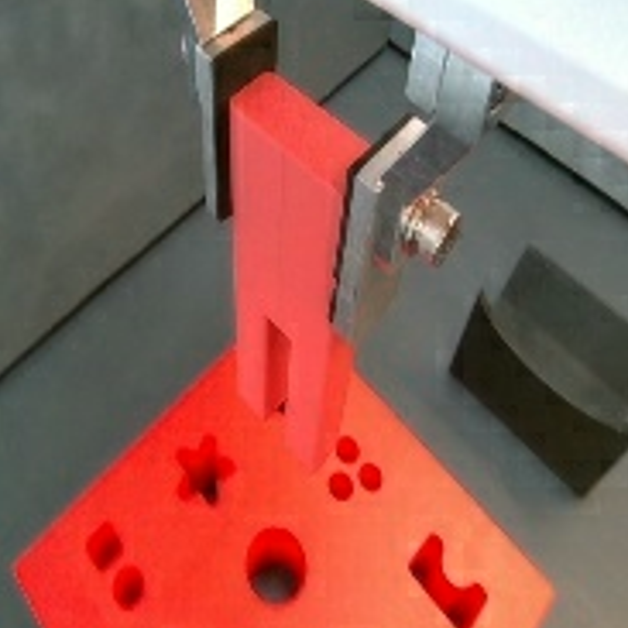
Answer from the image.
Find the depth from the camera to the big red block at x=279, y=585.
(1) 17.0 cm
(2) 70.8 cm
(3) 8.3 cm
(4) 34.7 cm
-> (4)
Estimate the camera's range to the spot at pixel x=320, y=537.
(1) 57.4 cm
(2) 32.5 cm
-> (2)
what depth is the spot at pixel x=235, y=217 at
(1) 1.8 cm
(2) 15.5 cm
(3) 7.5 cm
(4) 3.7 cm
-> (2)
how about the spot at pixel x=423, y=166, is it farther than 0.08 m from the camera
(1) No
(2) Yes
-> (2)
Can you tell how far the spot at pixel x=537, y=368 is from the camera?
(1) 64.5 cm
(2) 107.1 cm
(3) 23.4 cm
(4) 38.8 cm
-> (4)
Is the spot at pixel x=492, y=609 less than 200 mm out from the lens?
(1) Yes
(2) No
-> (2)
